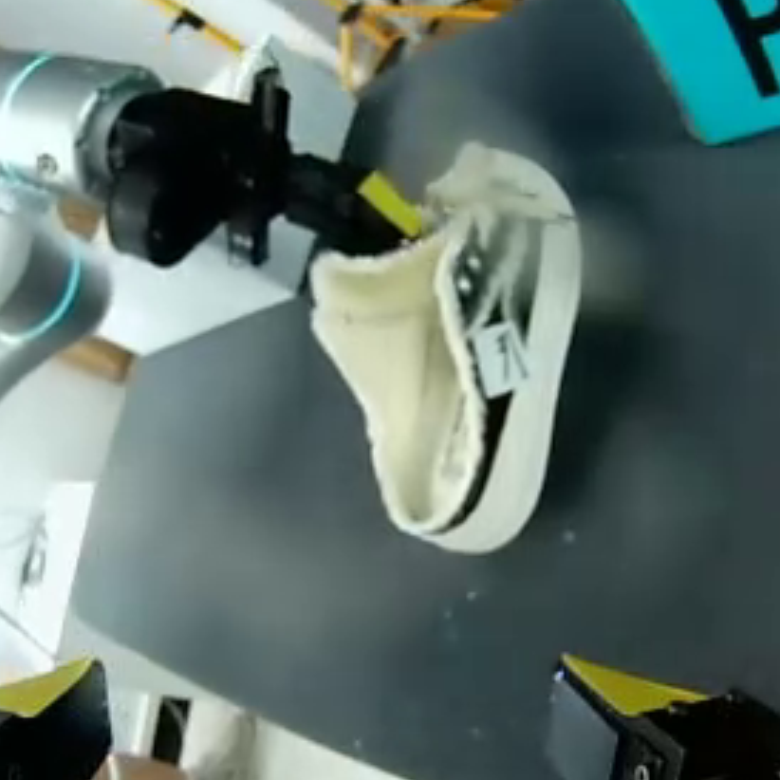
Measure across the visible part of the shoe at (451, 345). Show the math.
True size ≈ 13.9 cm
Endpoints: (314, 318), (563, 367)
Apparent size = √((563 - 314)² + (367 - 318)²) = 254 px
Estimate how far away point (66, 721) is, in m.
0.090
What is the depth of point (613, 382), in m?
0.293
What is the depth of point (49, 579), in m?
1.314
